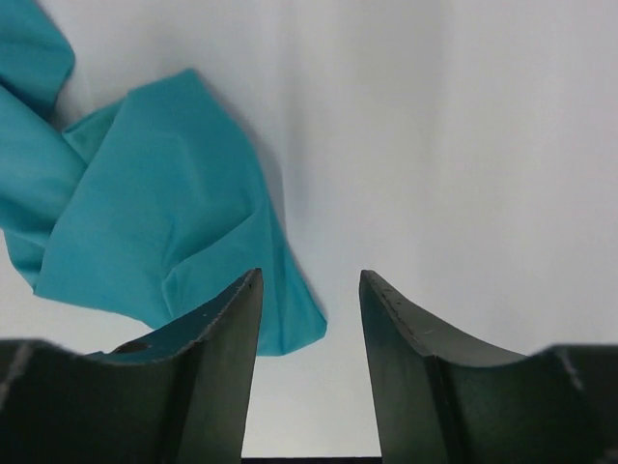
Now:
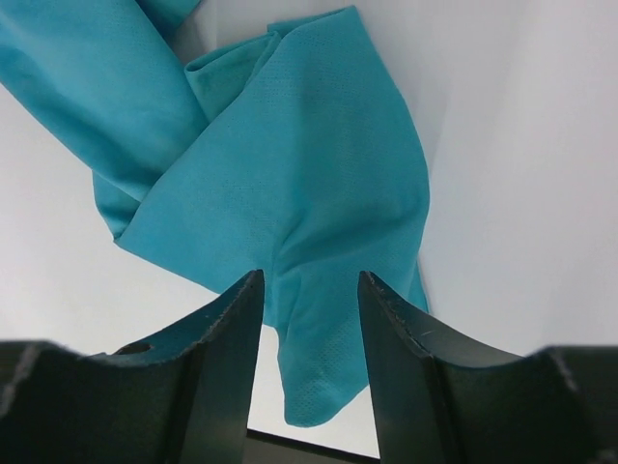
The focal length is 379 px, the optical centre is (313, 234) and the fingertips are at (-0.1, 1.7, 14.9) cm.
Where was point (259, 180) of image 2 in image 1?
[134, 207]
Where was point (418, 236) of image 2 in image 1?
[266, 223]
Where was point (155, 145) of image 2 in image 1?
[51, 200]
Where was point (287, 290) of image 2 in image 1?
[172, 291]
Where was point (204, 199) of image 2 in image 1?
[95, 233]
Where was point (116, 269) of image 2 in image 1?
[40, 321]
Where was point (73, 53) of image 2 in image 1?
out of view
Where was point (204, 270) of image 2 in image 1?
[110, 296]
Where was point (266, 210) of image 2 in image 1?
[147, 231]
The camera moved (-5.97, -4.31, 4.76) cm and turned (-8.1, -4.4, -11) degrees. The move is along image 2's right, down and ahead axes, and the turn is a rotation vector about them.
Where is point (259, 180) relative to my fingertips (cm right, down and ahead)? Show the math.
Match in image 1: (134, 207)
Lens distortion: small
Without the rotation = (134, 207) rotated by (8.1, 4.4, 11) degrees = (178, 123)
Parallax in x = 178 - 259 = -81 px
Pixels from centre = 178 - 313 = -135 px
Depth = (focal length * move right - pixels from centre * move ahead) / parallax = (379 * (-5.97) - (-135) * 4.76) / (-81) = (-2262.63 - (-642.6)) / (-81) = -1620.03 / (-81) = 20.0 cm
Right of the camera = (x - centre x) * depth / focal length = (259 - 313) * 20.0 / 379 = -2.8 cm
Down from the camera = (y - centre y) * depth / focal length = (180 - 234) * 20.0 / 379 = -2.8 cm
From the fingertips = (right, down, depth) - fingertips = (-2.8, -2.8, 20.0) - (-0.1, 1.7, 14.9) = (-2.7, -4.5, 5.1) cm
Is that point where the fingertips would close? no
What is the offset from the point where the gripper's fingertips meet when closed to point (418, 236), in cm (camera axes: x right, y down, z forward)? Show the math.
Match in image 1: (266, 223)
Lens distortion: small
Without the rotation = (266, 223) rotated by (8.1, 4.4, 11) degrees = (303, 163)
Parallax in x = 303 - 418 = -115 px
Pixels from centre = 303 - 313 = -10 px
Depth = (focal length * move right - pixels from centre * move ahead) / parallax = (379 * (-5.97) - (-10) * 4.76) / (-115) = (-2262.63 - (-47.6)) / (-115) = -2215.03 / (-115) = 19.3 cm
Right of the camera = (x - centre x) * depth / focal length = (418 - 313) * 19.3 / 379 = 5.3 cm
Down from the camera = (y - centre y) * depth / focal length = (236 - 234) * 19.3 / 379 = 0.1 cm
From the fingertips = (right, down, depth) - fingertips = (5.3, 0.1, 19.3) - (-0.1, 1.7, 14.9) = (5.4, -1.6, 4.4) cm
Is that point where the fingertips would close? no
